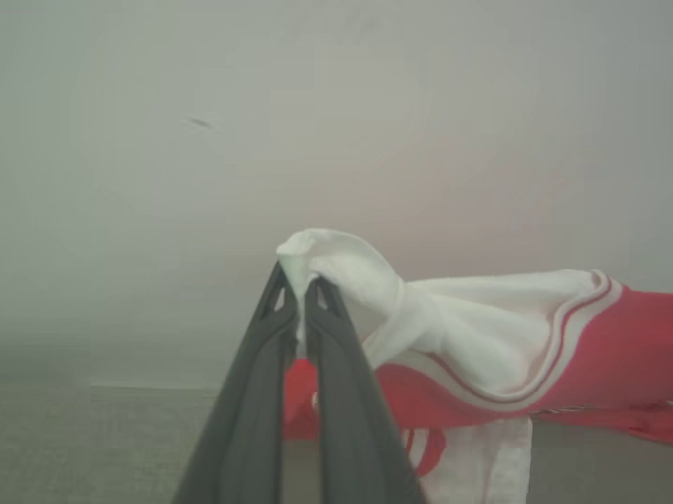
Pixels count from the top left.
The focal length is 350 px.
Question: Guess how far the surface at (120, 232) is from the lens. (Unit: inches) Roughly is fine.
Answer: 12

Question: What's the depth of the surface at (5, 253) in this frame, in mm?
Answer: 279

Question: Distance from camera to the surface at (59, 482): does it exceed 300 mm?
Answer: no

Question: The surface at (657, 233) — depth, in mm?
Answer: 381

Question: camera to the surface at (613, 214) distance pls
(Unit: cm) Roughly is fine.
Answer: 36

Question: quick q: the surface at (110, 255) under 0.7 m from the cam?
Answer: yes

